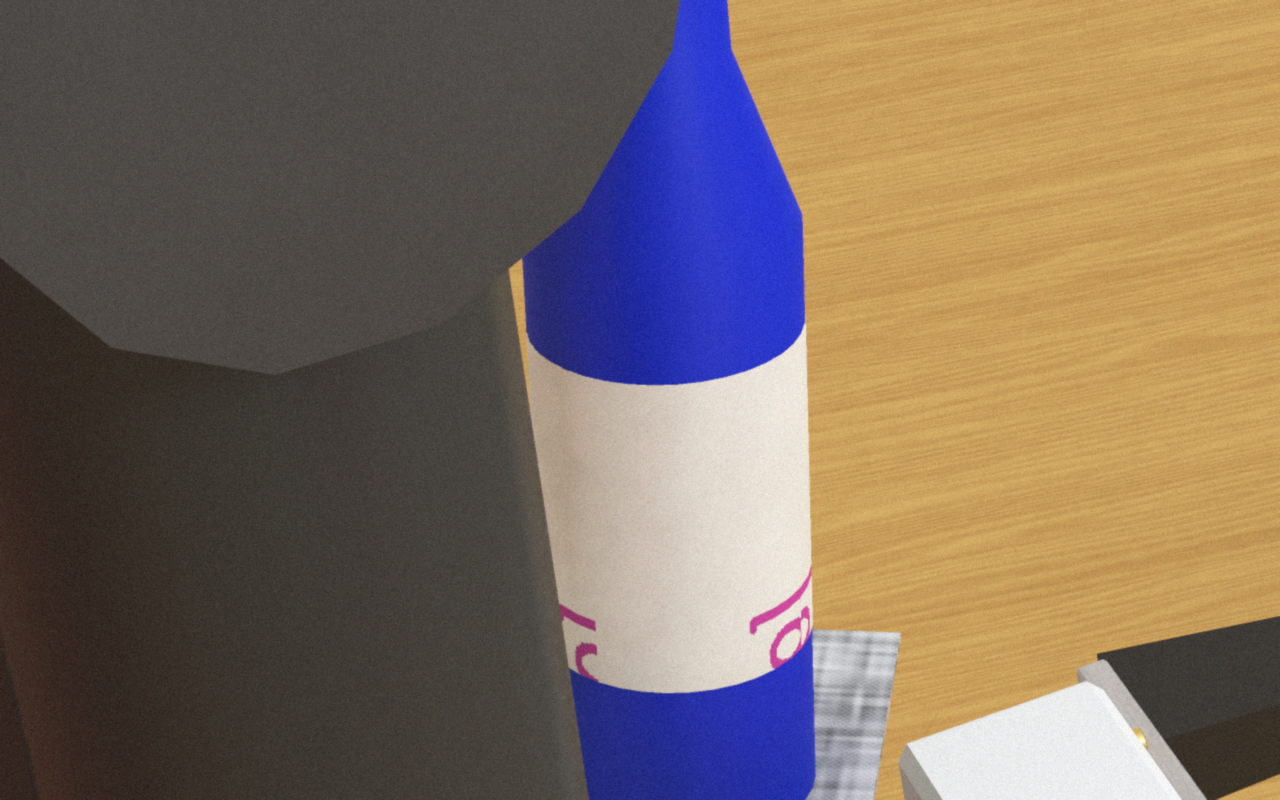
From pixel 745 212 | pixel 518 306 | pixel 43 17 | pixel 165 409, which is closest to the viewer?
pixel 43 17

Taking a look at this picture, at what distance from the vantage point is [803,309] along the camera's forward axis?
0.903 metres

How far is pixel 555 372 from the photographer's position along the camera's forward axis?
0.894 metres

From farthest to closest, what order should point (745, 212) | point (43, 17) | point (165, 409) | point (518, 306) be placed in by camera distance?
point (518, 306) → point (745, 212) → point (165, 409) → point (43, 17)

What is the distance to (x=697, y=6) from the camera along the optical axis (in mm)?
863

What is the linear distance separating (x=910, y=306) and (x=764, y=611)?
6.745 ft

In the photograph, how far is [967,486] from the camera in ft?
8.954

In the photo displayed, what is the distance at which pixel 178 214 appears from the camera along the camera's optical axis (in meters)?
0.483

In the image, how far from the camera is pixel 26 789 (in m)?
0.586

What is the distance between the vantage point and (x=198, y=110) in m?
0.479

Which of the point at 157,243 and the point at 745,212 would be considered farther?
the point at 745,212

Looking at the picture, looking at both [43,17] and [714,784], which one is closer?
[43,17]

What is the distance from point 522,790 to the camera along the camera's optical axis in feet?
1.869

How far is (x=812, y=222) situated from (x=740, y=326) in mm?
2214

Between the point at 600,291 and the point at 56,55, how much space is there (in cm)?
41.3

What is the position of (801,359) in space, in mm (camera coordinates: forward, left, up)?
(904, -34, 9)

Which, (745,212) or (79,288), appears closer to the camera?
(79,288)

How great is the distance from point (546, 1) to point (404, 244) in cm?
3.3

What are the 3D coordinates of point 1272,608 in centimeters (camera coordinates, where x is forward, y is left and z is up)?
(257.8, -38.5, -12.7)

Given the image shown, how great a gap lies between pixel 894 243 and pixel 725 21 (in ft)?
7.178

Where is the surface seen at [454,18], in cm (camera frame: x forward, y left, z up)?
(49.2, 2.2, 4.4)

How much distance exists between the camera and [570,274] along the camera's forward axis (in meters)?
0.879

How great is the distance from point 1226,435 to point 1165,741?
80.69 inches
